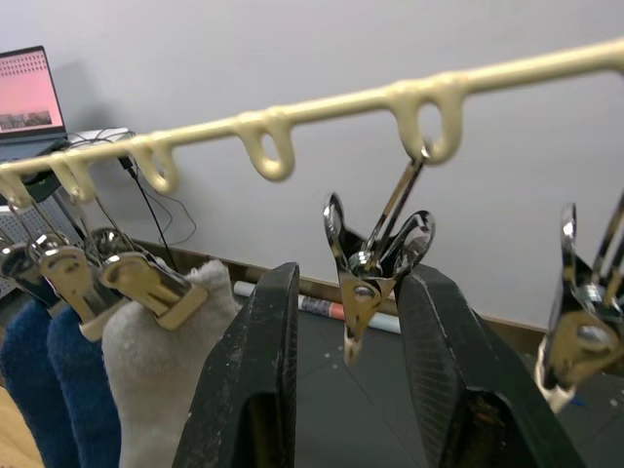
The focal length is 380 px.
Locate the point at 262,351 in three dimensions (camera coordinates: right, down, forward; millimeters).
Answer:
(-9, 21, 67)

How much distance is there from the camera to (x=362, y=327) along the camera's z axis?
120mm

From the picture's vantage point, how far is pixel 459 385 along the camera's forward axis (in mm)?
61

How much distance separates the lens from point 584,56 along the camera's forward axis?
68 millimetres

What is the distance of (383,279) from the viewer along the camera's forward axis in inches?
3.85

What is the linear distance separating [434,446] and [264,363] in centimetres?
3.6

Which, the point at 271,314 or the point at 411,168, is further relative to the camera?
the point at 411,168

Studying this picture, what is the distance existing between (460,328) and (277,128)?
5.6 cm

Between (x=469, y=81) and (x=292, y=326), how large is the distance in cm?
5.9

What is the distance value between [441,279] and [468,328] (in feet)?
0.06

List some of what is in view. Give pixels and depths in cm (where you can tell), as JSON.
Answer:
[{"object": "empty metal clip", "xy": [375, 268], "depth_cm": 10.0}, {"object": "laptop screen", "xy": [28, 90]}]

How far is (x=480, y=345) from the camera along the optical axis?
0.218 ft

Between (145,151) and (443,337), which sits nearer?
(443,337)

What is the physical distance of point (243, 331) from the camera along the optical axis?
0.07m

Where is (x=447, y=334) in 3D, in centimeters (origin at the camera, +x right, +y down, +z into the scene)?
(2.4, 1.9, 6.8)

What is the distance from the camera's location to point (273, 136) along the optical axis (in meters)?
0.09

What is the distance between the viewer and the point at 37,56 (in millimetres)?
941

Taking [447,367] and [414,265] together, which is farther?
[414,265]
